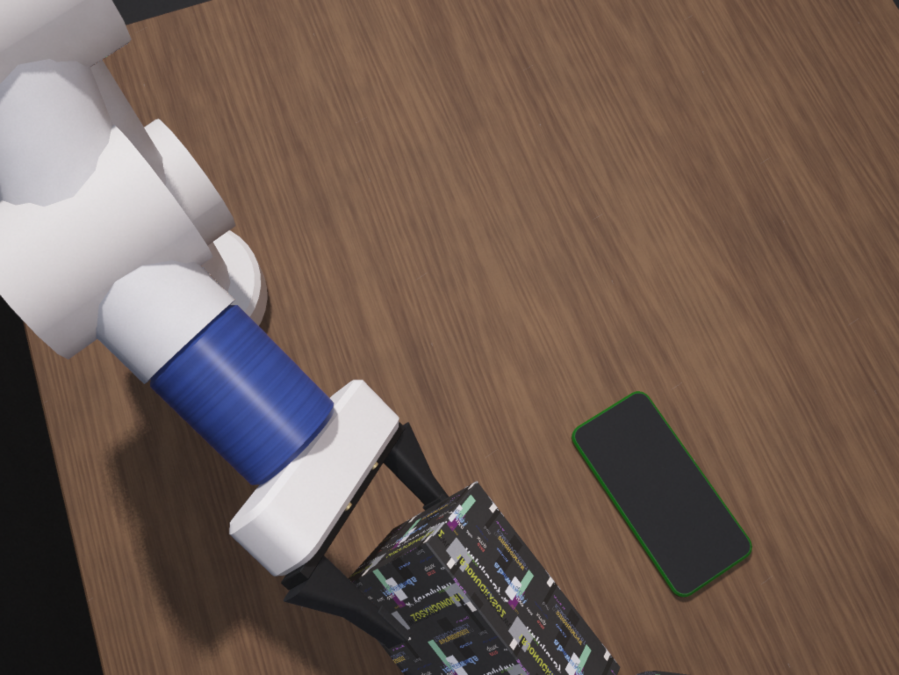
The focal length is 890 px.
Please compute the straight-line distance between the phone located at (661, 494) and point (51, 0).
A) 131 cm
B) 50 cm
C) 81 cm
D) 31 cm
B)
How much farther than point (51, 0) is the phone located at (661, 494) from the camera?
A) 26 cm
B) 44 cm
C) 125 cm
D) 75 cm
A)
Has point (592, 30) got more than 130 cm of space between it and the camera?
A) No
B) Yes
A)
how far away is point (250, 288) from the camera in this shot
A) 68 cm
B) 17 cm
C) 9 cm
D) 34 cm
A)
